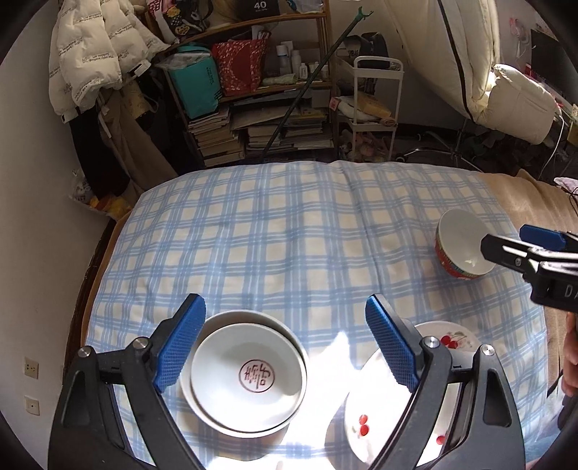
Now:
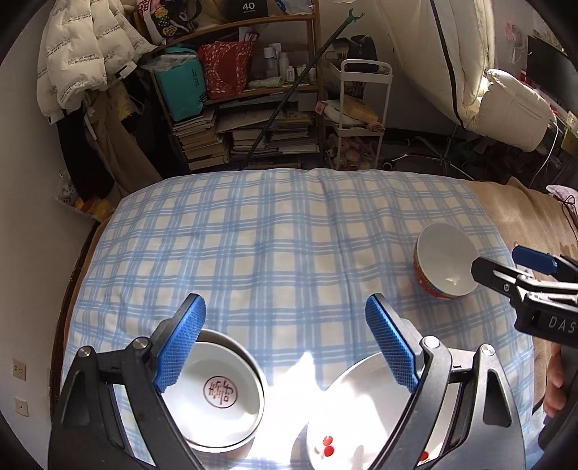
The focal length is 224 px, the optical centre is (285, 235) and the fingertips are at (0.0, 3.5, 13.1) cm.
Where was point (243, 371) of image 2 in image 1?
[283, 352]
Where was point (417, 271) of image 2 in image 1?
[439, 253]
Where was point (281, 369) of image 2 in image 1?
[317, 350]
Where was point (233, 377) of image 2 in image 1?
[270, 360]
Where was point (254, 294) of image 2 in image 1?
[289, 277]
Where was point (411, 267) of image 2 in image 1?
[433, 251]
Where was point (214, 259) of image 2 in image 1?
[245, 246]
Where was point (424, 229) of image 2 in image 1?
[443, 215]
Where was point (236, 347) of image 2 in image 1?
[279, 326]
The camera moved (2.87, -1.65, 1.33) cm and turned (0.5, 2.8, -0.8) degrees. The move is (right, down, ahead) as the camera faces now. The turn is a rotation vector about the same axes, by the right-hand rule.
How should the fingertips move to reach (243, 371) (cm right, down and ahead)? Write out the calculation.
In image 1: (283, 352)
Lens distortion: too large to triangulate
Estimated depth: about 19.0 cm
Right of the camera: about -4.3 cm
Down from the camera: about 13.5 cm
From the fingertips = (right, down, depth) - fingertips = (-4.3, 13.5, 19.0) - (0.0, 3.5, 13.1) = (-4.3, 10.0, 5.9) cm
Would the fingertips close on that exact spot? no
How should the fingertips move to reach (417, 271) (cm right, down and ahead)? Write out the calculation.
In image 1: (439, 253)
Lens distortion: too large to triangulate
Estimated depth: about 24.0 cm
Right of the camera: about 16.3 cm
Down from the camera: about 4.5 cm
From the fingertips = (right, down, depth) - fingertips = (16.3, 4.5, 24.0) - (0.0, 3.5, 13.1) = (16.3, 1.0, 10.9) cm
Would the fingertips close on that exact spot? no
